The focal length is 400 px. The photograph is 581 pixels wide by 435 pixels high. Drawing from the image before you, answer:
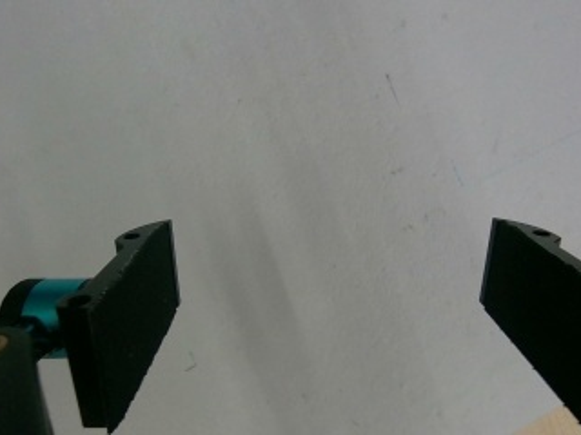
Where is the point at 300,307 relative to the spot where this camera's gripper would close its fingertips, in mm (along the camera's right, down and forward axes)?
(-4, 35, 68)

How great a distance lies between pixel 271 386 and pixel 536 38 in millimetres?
215

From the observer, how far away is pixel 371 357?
185 mm

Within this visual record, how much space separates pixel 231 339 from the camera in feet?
0.58

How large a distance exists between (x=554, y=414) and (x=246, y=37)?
0.24 metres

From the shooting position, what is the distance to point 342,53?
18.4cm

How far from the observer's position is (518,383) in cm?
19.7

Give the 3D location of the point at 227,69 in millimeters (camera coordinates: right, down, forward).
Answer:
(-28, -66, 176)

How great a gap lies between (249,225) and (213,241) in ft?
0.06

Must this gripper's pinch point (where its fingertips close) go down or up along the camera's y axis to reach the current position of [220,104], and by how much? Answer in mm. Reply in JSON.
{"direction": "up", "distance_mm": 57}

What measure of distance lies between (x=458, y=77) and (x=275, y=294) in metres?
0.14

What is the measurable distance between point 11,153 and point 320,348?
15.8 centimetres

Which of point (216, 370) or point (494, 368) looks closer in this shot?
point (216, 370)

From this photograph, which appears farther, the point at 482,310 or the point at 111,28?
the point at 482,310

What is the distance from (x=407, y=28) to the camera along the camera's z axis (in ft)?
0.62

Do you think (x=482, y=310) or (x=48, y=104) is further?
(x=482, y=310)

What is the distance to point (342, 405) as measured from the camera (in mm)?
183

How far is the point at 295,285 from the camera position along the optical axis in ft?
0.59

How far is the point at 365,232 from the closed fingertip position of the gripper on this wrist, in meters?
0.08

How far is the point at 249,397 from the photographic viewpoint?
17.7 centimetres

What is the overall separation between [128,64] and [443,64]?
147 millimetres

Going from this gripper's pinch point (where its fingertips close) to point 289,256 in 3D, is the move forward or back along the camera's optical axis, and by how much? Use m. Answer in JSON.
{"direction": "forward", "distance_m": 0.068}

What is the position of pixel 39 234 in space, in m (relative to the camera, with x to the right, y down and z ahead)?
(-0.105, 0.007, 0.164)

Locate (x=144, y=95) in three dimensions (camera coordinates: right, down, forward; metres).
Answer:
(-0.064, -0.053, 0.171)

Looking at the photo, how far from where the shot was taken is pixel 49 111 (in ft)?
0.54
